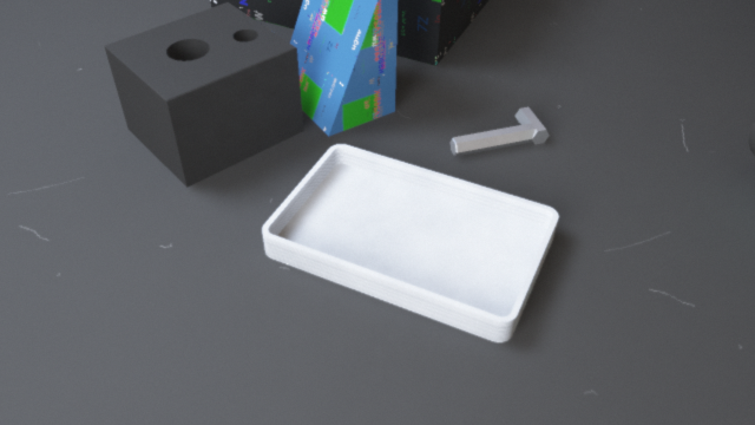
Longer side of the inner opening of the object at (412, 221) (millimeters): 108
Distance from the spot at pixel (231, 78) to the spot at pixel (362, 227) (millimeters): 91
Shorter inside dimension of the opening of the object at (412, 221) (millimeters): 66
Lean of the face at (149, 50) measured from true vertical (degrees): 90
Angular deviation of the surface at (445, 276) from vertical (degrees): 90
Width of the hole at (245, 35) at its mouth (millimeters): 12
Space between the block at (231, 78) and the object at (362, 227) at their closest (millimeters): 33
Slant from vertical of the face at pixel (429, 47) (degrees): 0
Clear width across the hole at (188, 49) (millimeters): 21
